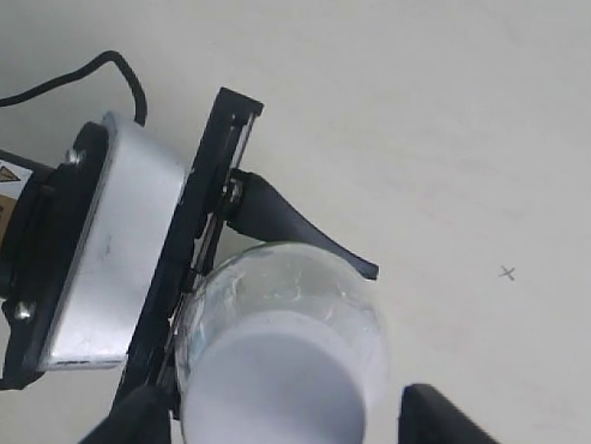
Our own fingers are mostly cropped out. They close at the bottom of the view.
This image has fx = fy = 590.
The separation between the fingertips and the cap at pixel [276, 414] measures 0.5 cm.
